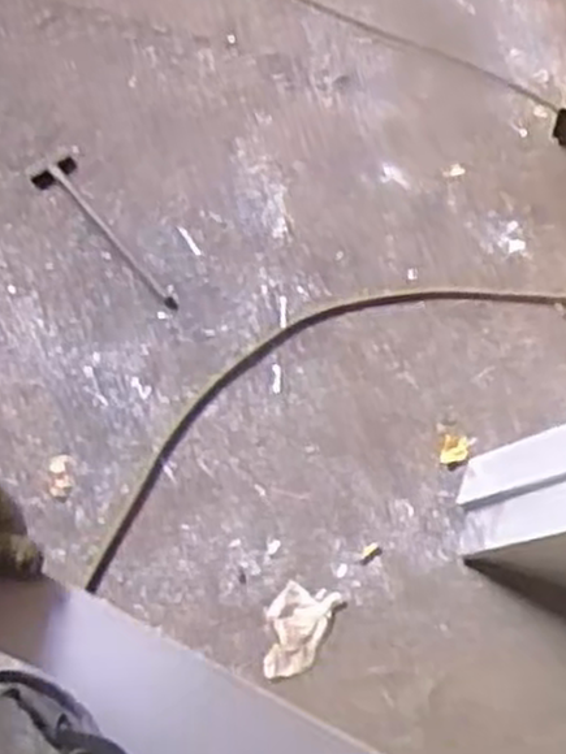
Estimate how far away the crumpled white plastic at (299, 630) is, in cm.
154.5
